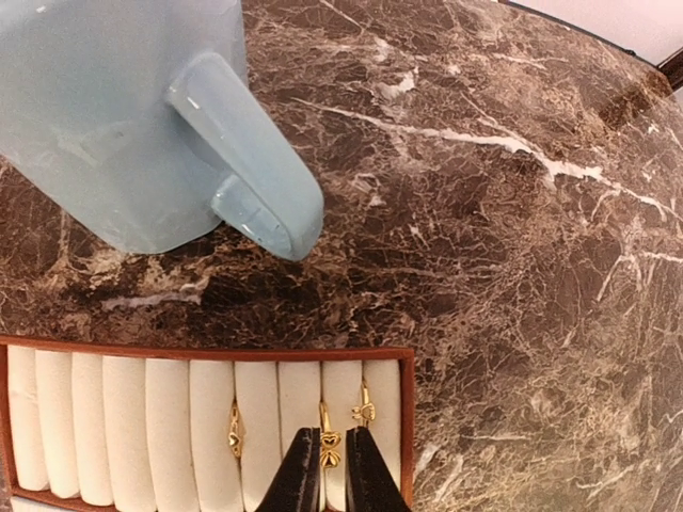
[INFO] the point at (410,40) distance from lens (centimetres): 18.2
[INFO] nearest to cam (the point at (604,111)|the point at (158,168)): point at (158,168)
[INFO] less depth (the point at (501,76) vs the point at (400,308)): point at (400,308)
